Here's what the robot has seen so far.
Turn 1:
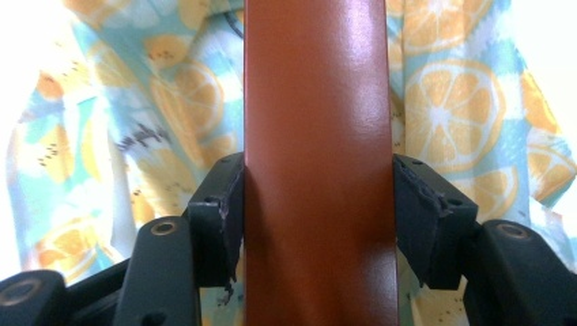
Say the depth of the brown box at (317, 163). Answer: About 9.1 centimetres from the camera.
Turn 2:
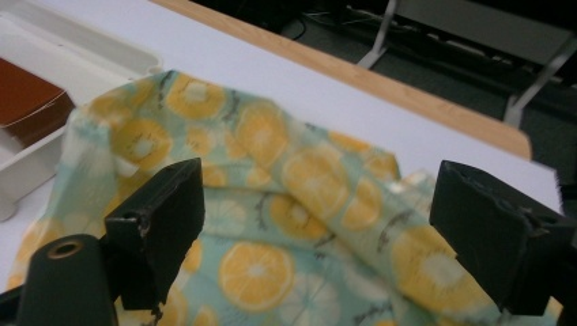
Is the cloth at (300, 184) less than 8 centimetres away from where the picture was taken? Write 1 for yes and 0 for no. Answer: 0
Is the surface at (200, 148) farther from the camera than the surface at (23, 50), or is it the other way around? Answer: That's the surface at (23, 50).
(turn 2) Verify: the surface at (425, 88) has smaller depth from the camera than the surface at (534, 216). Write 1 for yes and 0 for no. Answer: 0
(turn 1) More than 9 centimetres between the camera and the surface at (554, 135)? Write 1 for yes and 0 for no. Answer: 1
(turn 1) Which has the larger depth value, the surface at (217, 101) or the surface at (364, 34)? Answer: The farther one is the surface at (217, 101).
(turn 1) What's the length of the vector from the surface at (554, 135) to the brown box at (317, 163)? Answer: My estimate is 14.5 centimetres.
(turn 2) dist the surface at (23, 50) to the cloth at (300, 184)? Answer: Just about 37.7 centimetres.
